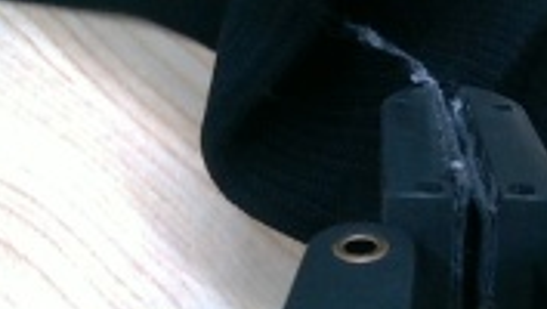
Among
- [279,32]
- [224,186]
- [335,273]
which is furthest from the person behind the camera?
[224,186]

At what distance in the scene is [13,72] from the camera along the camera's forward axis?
160 mm

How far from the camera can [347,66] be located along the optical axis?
13.2cm

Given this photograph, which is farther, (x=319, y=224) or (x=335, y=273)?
(x=319, y=224)

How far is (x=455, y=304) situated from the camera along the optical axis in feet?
0.256

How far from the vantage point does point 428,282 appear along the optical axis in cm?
7.7

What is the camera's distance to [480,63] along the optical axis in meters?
0.122

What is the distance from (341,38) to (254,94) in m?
0.033

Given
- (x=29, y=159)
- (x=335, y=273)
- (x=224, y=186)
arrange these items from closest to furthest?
(x=335, y=273) → (x=224, y=186) → (x=29, y=159)

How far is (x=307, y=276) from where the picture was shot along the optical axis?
0.069 metres

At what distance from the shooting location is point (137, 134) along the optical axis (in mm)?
147

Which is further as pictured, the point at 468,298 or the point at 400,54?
the point at 400,54

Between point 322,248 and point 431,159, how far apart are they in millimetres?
21

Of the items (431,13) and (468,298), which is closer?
(468,298)

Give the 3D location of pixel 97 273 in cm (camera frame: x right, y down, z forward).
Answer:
(-3.2, 2.2, 13.4)

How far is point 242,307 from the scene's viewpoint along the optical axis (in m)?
0.126

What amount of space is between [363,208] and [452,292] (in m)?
0.034

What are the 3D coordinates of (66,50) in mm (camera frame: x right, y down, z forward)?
(-46, -24, 160)

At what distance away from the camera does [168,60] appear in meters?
0.155

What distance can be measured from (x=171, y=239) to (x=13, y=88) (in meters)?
0.053

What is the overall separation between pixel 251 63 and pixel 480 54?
46mm

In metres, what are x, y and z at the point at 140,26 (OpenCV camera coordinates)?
(-0.029, -0.029, 0.159)
